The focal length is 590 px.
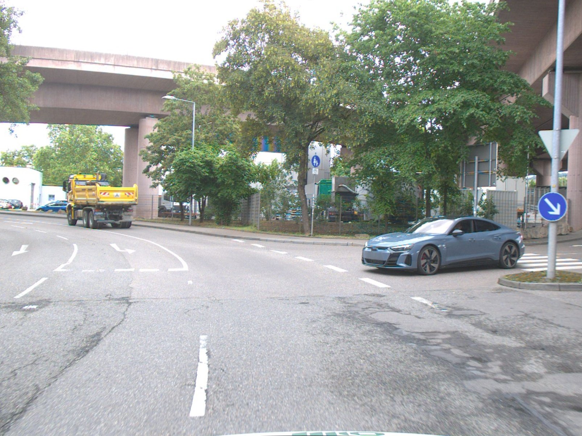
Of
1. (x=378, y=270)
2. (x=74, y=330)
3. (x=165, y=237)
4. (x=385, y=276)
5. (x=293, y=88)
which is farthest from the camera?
(x=165, y=237)

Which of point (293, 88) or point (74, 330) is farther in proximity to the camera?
point (293, 88)

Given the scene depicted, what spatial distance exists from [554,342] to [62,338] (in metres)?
5.99

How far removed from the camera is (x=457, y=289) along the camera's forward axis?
38.1 feet

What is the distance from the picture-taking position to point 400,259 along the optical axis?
1412 centimetres

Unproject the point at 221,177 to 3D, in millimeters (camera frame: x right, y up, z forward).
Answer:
(-4598, 2553, 39072)

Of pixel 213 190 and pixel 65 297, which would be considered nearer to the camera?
pixel 65 297

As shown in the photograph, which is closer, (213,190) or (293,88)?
(293,88)

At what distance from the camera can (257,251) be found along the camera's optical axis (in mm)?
21625

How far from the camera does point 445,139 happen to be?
29753mm

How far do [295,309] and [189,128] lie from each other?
4012cm

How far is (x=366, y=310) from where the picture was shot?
30.5 ft

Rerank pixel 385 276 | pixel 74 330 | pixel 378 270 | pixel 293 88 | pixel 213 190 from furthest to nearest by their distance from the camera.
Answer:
pixel 213 190, pixel 293 88, pixel 378 270, pixel 385 276, pixel 74 330

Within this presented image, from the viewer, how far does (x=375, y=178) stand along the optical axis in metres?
30.9

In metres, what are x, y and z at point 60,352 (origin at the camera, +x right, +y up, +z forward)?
(-2.56, -1.43, 6.62)

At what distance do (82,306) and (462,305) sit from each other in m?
6.20

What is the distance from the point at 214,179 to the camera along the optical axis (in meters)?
40.2

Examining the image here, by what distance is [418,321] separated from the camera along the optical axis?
8283 millimetres

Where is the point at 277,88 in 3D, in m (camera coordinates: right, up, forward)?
(-0.65, 6.07, 28.89)

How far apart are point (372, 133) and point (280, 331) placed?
94.5 ft

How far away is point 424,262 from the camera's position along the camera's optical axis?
14212mm

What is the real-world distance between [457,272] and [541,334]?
747 centimetres

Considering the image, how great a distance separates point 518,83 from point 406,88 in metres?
5.51
